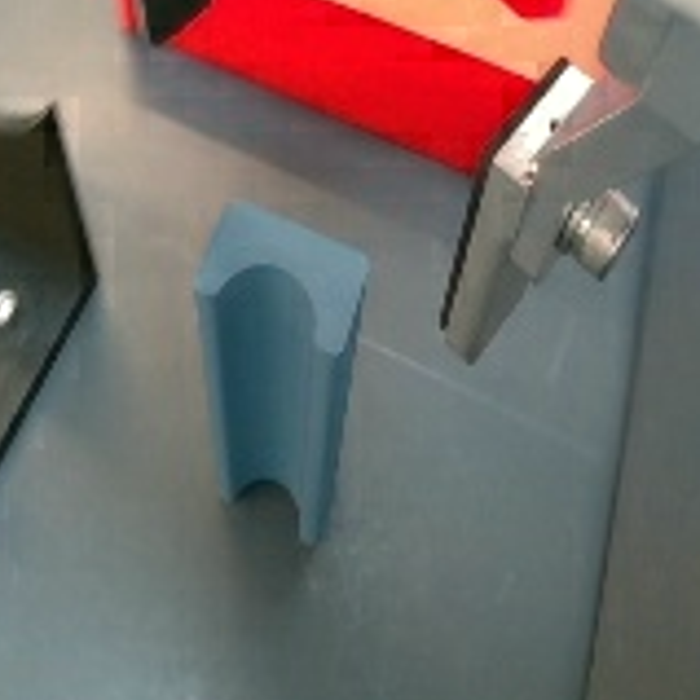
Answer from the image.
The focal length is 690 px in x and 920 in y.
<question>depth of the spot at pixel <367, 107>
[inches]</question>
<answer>12.3 in.</answer>
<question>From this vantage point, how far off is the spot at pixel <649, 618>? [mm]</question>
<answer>226 mm.</answer>
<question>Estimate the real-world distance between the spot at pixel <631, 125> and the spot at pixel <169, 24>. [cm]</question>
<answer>8.9 cm.</answer>
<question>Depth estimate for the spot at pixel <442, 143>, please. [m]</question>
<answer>0.310 m.</answer>
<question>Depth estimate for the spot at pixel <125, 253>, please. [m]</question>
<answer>0.283 m.</answer>
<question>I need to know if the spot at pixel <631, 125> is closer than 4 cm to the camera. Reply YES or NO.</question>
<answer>NO.</answer>
